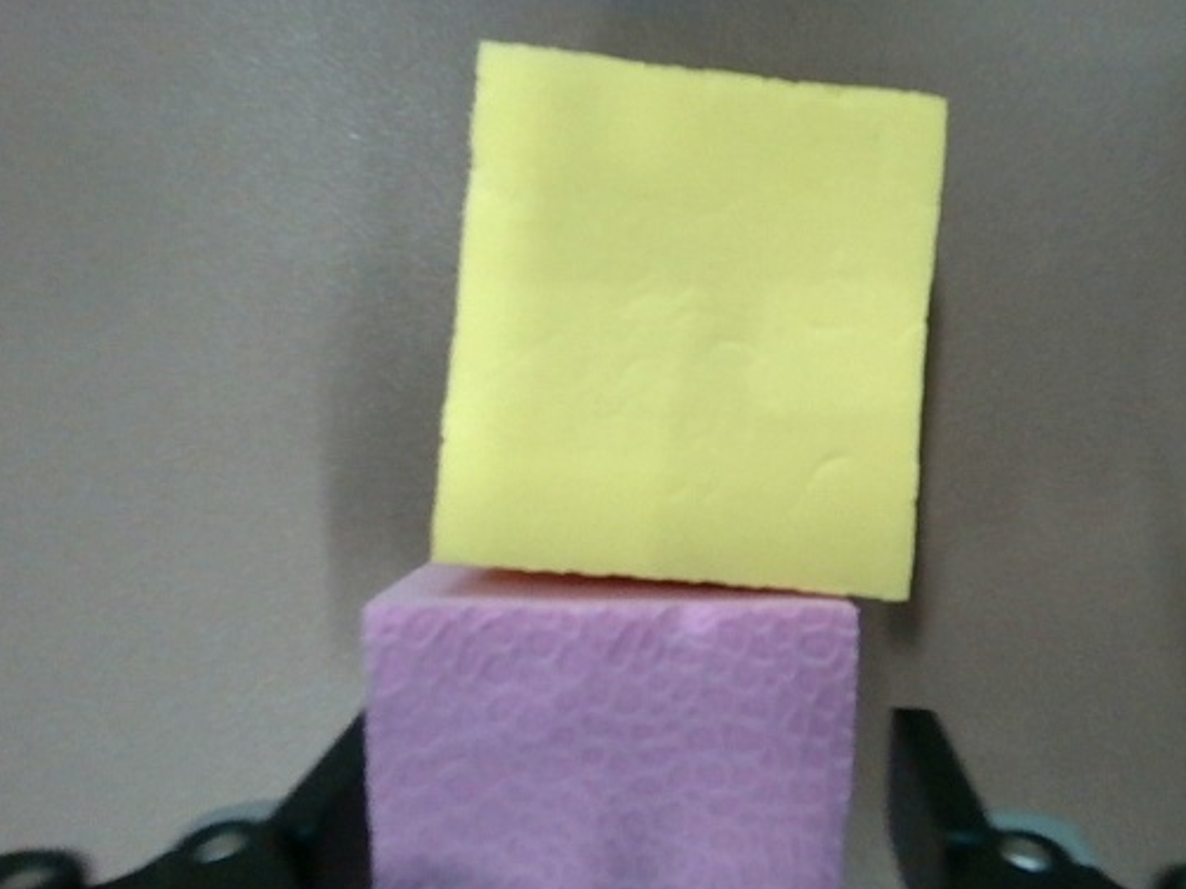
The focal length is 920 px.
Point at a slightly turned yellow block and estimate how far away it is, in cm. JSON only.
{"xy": [684, 399], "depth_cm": 11.1}
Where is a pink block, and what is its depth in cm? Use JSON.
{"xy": [611, 758], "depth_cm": 10.9}
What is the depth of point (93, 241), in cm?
16.1
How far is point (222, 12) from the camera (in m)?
0.161
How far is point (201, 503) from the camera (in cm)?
16.4
